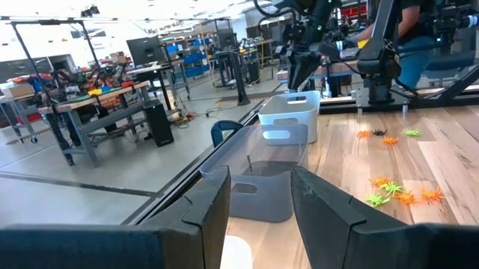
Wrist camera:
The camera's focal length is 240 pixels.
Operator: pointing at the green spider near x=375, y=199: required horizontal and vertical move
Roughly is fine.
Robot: Shift it 18 centimeters to the right and 15 centimeters down.
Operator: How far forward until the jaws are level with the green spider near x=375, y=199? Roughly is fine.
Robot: About 20 centimeters.
